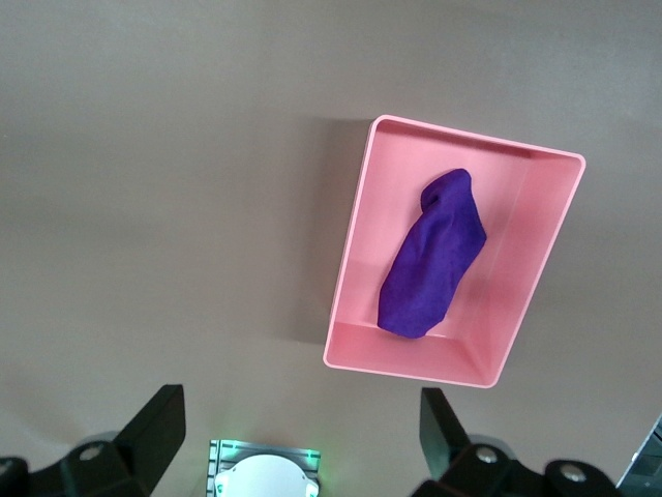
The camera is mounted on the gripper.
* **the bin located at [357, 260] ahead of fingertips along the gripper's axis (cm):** 42
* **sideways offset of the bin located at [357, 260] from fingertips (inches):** 2 right
